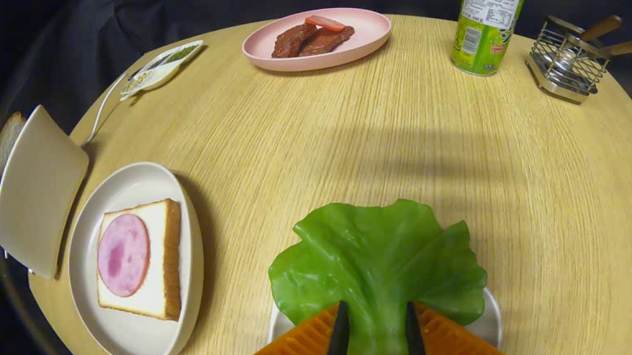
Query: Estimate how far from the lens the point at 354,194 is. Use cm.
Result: 20.6 cm.
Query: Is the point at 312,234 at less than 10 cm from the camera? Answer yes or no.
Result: No.
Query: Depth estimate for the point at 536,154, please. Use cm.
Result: 19.1 cm.
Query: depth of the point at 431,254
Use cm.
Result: 13.8 cm.
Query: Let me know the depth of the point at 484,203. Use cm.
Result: 17.8 cm.
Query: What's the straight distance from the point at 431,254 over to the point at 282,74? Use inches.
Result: 11.7 in.
